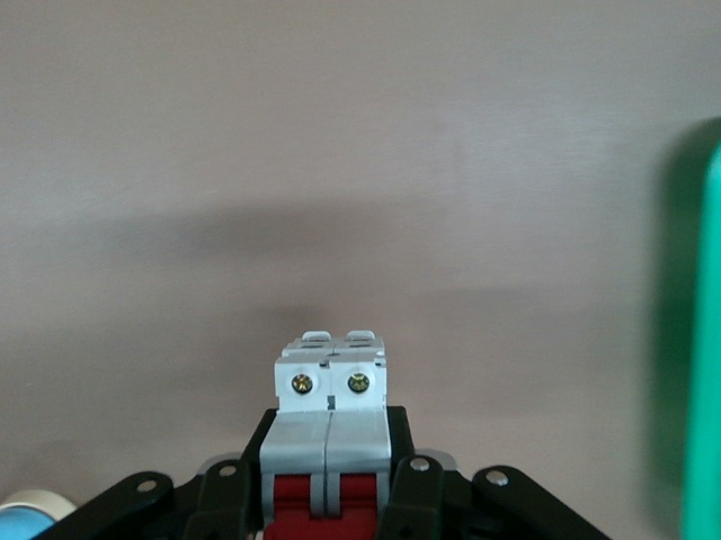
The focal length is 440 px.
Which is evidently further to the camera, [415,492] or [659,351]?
[659,351]

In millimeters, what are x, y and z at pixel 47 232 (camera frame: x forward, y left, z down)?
(260, 190, -24)

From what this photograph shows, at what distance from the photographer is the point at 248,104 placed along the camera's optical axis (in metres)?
0.240

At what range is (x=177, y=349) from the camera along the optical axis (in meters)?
0.268

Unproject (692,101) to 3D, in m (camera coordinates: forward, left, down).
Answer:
(0.225, -0.172, -0.089)

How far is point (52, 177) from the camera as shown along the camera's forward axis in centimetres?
25.4

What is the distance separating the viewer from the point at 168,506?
0.107 m

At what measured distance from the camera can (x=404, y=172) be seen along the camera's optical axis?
0.792ft

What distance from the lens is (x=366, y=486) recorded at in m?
0.119

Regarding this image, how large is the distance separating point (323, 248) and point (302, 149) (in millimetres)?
57

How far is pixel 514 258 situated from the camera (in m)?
0.246

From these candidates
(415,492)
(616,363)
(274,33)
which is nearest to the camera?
(415,492)

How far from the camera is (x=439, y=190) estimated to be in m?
0.242

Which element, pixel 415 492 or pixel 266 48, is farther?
pixel 266 48

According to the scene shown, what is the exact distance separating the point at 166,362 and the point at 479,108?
0.780ft

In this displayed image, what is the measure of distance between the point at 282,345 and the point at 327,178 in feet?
0.339

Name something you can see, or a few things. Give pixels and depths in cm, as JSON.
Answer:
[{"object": "breaker", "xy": [329, 411], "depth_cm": 14.1}]

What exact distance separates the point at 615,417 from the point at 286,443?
0.223m
